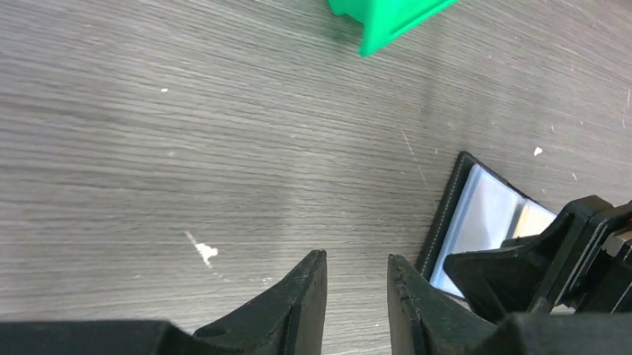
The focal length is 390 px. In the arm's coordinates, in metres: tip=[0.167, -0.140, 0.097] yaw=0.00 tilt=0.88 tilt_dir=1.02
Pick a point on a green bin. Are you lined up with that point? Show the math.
Green bin: at (389, 17)
Going straight down, the gripper lands at: (274, 228)
Error right in the picture ≈ 0.049 m
Error up in the picture ≈ 0.112 m
Picture right, in the arm's axes = (cos(yaw), sin(yaw)) = (cos(0.00), sin(0.00)) = (1.000, 0.000)
Picture up, in the arm's axes = (-sin(yaw), cos(yaw)) = (0.000, 1.000)
Move = error right * picture right + error up * picture up = 0.049 * (1.000, 0.000) + 0.112 * (0.000, 1.000) = (0.049, 0.112) m
New position = tip + move = (0.167, -0.140) + (0.049, 0.112) = (0.216, -0.028) m
Distance to move = sqrt(0.049^2 + 0.112^2) = 0.122 m
Lined up (within 0.02 m)? 0.122 >= 0.02, so no
